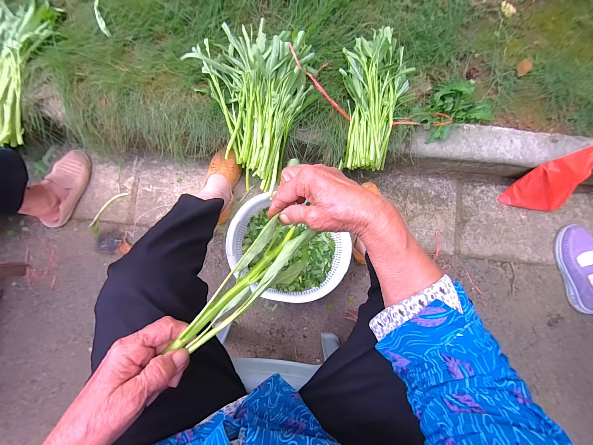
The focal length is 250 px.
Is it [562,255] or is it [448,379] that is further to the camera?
[562,255]

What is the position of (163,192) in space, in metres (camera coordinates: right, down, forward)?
(-0.411, -0.092, 0.766)

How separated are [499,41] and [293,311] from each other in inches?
42.99

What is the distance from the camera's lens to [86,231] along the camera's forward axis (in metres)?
0.74

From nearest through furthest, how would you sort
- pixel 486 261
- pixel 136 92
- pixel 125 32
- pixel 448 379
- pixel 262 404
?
pixel 448 379
pixel 262 404
pixel 136 92
pixel 125 32
pixel 486 261

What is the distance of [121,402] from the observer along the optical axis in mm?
204

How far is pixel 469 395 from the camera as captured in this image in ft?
0.69

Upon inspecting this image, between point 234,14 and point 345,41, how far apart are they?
33.2 centimetres

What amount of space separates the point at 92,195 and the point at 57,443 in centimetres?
75.5

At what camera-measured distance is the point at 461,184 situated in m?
0.83

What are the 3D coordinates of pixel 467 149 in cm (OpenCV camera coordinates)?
(47.9, -20.4, 69.8)

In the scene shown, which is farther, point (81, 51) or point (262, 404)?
point (81, 51)

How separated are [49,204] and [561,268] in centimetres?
157.8

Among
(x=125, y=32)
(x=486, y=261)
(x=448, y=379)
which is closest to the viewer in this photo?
(x=448, y=379)

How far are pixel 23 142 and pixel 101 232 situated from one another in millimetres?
300

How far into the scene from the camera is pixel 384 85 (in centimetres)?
63.0

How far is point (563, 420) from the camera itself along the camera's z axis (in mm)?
746

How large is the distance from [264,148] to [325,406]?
0.54 meters

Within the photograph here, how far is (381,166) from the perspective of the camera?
696mm

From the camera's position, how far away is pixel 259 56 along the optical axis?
559mm

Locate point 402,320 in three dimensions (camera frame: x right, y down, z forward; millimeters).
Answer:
(106, 98, 250)

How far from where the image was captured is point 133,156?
761 millimetres

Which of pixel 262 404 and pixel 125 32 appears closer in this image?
pixel 262 404
